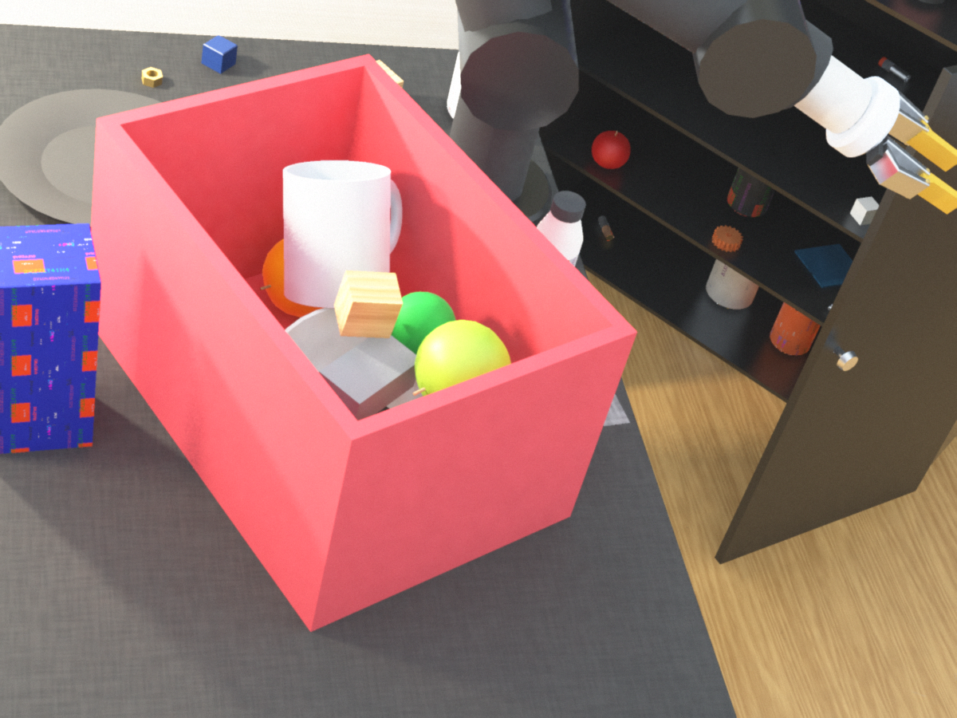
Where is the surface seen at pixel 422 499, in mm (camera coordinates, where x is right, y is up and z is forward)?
(-42, -105, 1259)

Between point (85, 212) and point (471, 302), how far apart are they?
1.294ft

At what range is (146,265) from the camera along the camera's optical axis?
1.343 meters

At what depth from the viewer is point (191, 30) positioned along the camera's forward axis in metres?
1.955

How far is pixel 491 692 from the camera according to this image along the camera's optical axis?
1.289 metres

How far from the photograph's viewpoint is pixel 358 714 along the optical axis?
1252mm

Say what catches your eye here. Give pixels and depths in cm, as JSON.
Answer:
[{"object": "block", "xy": [372, 375], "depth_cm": 130.3}, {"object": "nut", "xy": [151, 77], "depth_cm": 173.6}]

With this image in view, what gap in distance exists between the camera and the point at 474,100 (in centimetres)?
154.4

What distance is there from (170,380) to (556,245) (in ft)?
1.256

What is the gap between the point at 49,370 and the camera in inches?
51.48

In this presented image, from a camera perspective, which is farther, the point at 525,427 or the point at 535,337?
the point at 535,337

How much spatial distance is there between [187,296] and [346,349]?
0.168m

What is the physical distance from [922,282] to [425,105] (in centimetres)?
71.9

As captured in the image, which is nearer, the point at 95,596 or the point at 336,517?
the point at 336,517

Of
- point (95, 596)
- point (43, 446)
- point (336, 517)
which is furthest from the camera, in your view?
point (43, 446)

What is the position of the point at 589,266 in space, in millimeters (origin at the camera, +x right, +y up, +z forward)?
(187, 155, 2829)

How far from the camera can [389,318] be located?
4.320 feet

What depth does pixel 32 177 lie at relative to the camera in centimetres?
159.0
